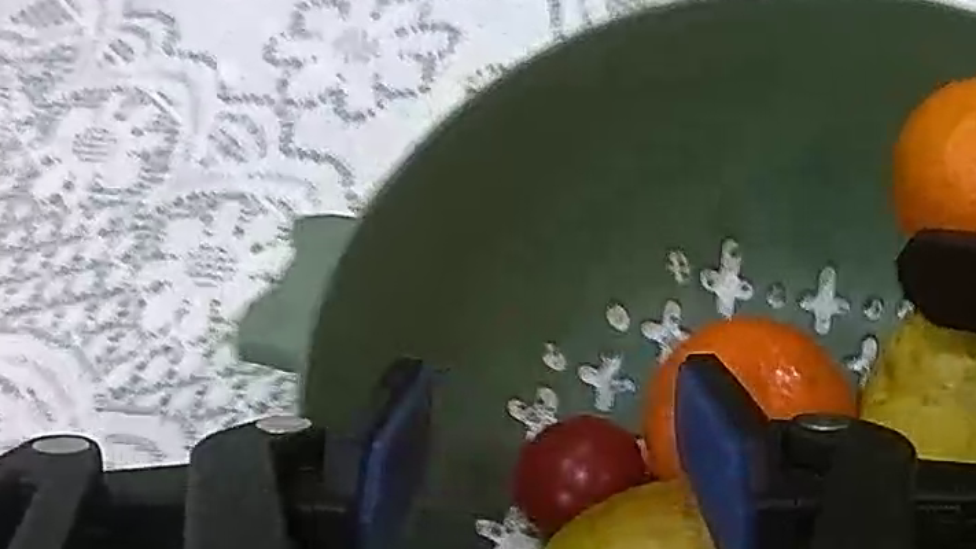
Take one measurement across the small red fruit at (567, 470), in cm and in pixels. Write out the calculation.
Actual span ≈ 3.1 cm
Edges: (514, 500), (634, 434)
Apparent span = √((634 − 514)² + (500 − 434)²) = 137 px
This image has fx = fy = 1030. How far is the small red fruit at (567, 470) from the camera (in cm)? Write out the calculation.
Distance from the camera = focal length × actual span / apparent span = 1030 × 3.1 / 137 = 23.3 cm
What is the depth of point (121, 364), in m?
0.27
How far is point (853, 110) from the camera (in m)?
0.24
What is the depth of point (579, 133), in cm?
23.3
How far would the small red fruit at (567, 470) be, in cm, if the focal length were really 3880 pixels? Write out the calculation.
Distance from the camera = focal length × actual span / apparent span = 3880 × 3.1 / 137 = 87.8 cm
